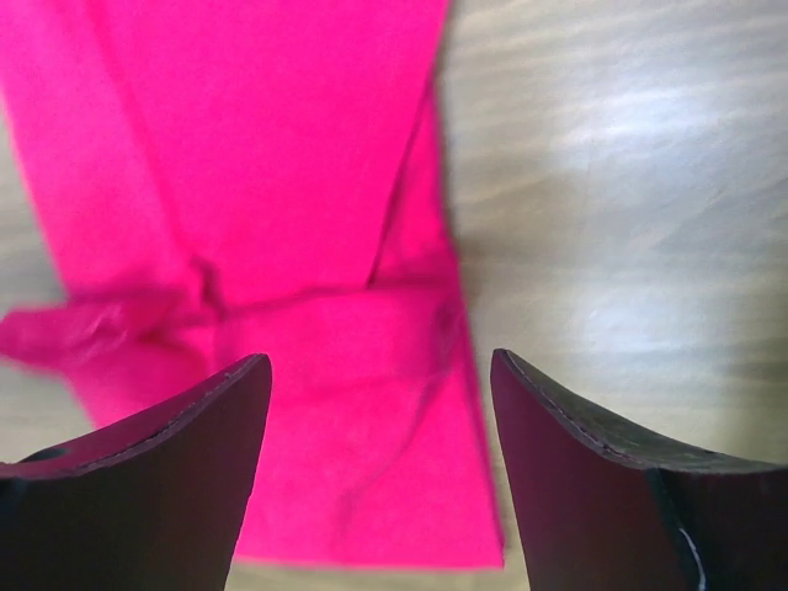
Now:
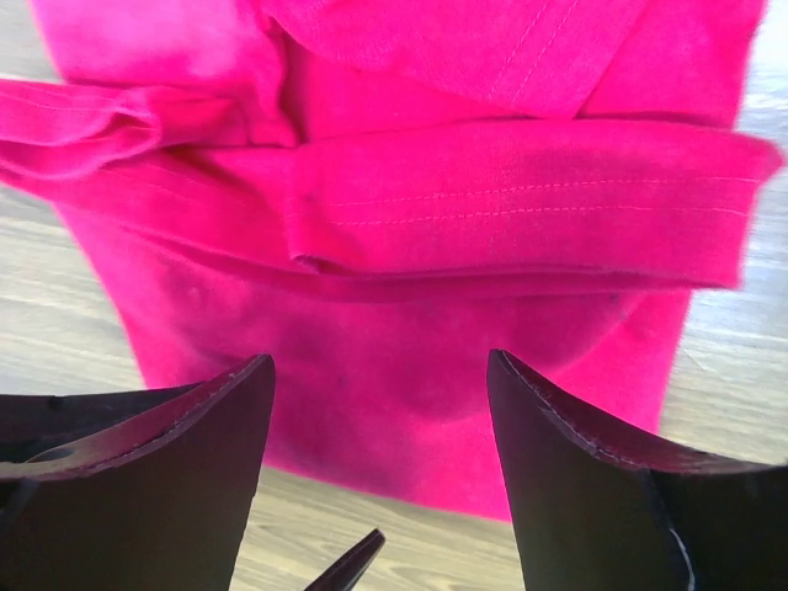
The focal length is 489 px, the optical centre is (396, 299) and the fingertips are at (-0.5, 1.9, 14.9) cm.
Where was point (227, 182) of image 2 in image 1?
[178, 352]
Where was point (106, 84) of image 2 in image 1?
[97, 300]
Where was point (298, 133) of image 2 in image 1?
[219, 314]
